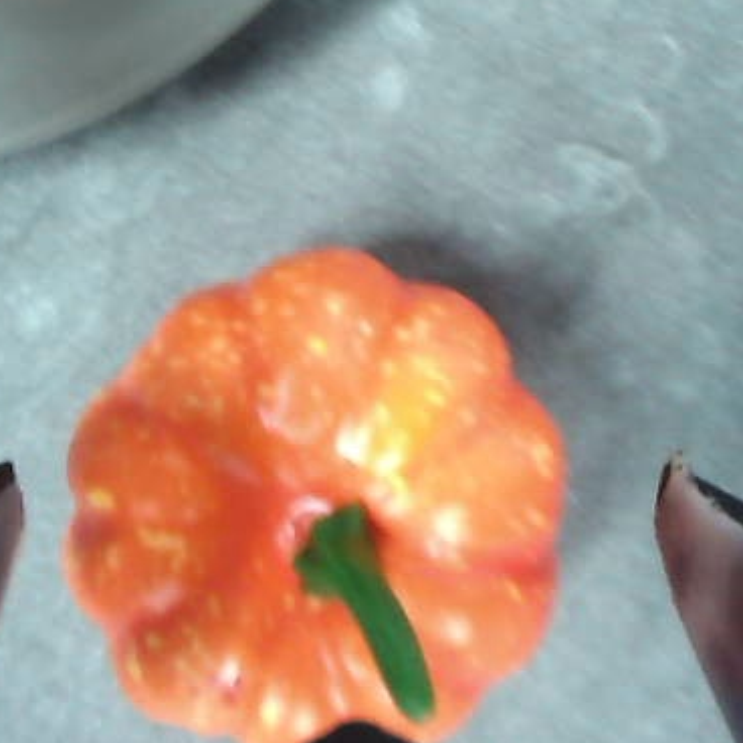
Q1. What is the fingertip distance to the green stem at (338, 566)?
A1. roughly 1.3 cm

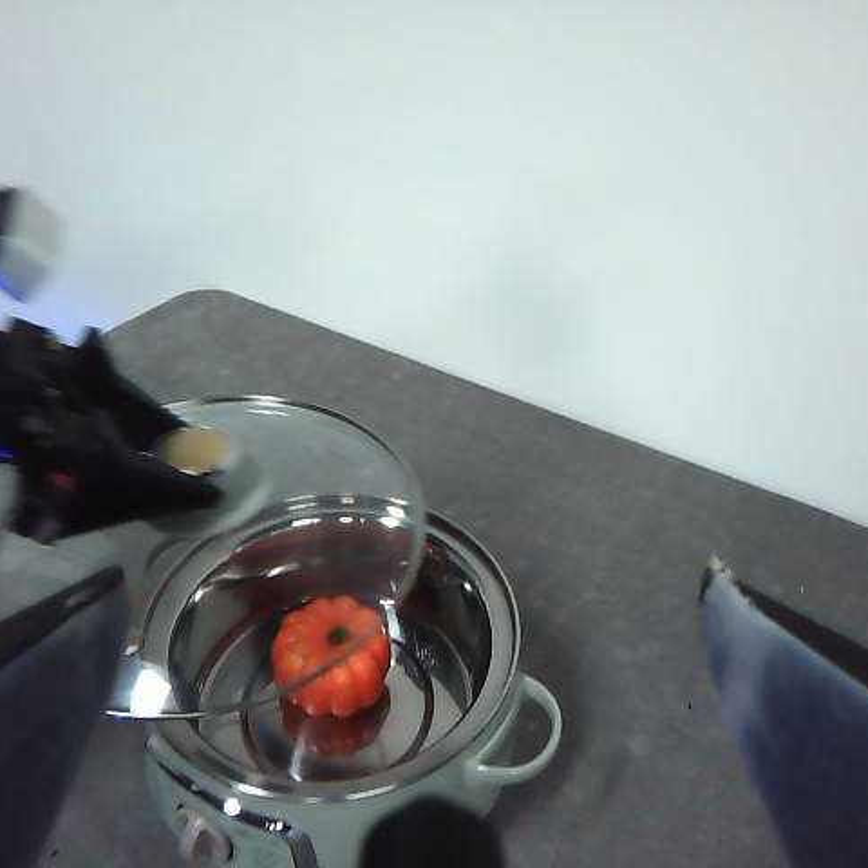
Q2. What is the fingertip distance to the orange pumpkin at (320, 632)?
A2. roughly 42.8 cm

